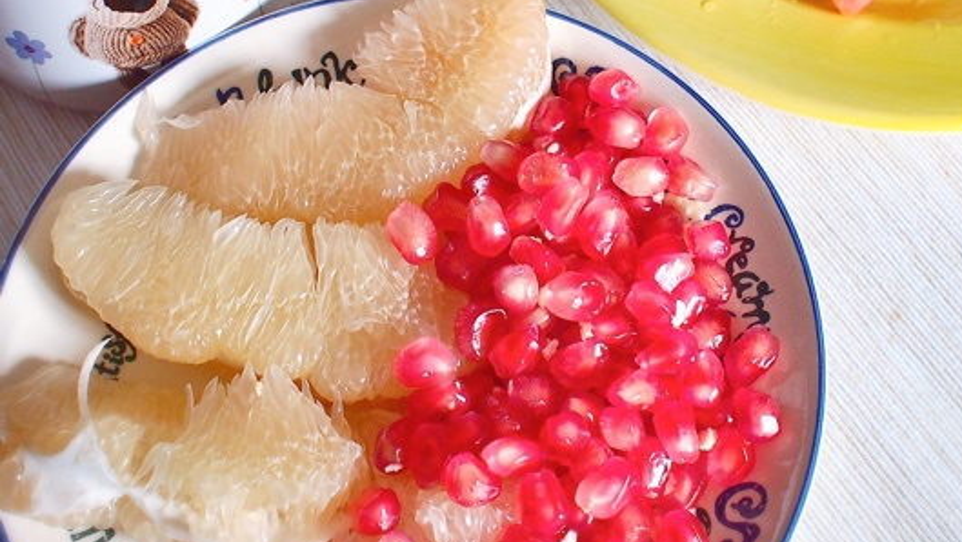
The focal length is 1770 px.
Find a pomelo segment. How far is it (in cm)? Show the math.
Pixel: (373, 122)
Opposite edges: (144, 180), (548, 28)
Apparent size = √((548 − 144)² + (180 − 28)²) = 432 px
Physical size ≈ 9.4 cm
Distance = focal length × physical size ÷ apparent size = 1770 × 9.4 ÷ 432 = 38.5 cm
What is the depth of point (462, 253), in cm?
38.4
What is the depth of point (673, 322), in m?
0.375
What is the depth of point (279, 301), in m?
0.364
